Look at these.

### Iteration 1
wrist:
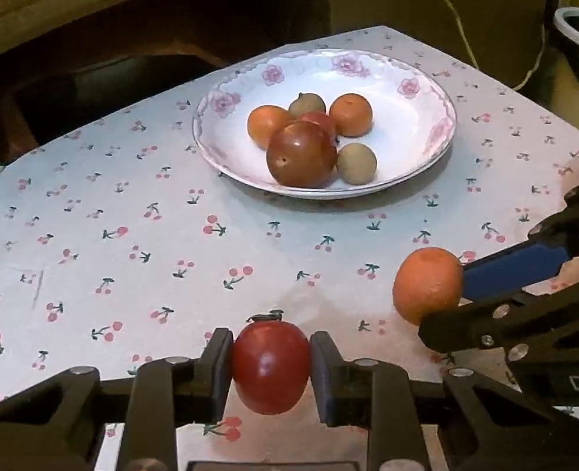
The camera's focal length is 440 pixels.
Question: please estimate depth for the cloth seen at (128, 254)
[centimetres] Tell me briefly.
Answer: I'd estimate 25.7 cm.

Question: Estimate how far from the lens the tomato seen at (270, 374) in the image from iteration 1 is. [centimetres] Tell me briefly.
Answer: I'd estimate 14.0 cm.

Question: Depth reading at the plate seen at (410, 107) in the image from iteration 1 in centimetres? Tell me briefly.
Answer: Its depth is about 31.4 cm.


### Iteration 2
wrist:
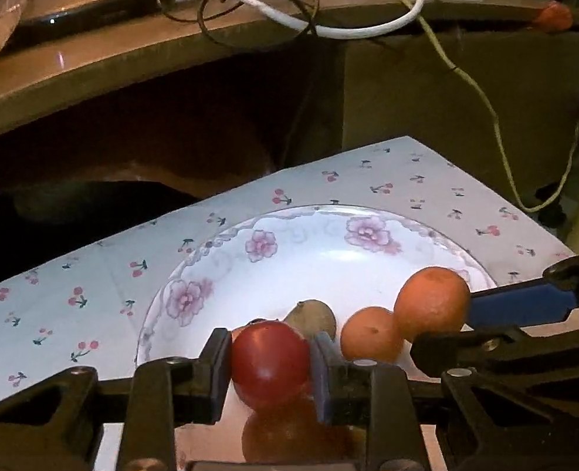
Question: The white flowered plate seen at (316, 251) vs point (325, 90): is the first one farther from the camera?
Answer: No

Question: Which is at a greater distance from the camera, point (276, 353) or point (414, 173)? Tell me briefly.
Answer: Looks like point (414, 173).

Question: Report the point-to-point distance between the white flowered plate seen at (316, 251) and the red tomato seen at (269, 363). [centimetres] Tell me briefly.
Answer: The distance is about 12.5 cm.

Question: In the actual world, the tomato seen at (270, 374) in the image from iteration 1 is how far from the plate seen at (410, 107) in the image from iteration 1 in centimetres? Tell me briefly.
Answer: ~24.6 cm

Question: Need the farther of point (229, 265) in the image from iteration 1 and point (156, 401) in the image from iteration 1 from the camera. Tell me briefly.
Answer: It would be point (229, 265) in the image from iteration 1.

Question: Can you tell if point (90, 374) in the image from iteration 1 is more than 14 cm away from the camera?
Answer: No

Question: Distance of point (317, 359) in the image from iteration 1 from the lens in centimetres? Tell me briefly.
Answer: The depth is 13.5 cm.

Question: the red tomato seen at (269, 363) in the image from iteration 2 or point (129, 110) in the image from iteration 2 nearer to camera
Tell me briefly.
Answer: The closer one is the red tomato seen at (269, 363) in the image from iteration 2.

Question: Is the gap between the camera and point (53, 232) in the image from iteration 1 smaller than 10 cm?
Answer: No

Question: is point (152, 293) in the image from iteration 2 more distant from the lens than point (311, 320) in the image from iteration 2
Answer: Yes

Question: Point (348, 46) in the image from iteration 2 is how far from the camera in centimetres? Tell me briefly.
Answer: 31.3 cm or so.

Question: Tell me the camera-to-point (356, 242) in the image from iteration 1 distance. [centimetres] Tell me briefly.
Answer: It's roughly 25.0 cm from the lens.

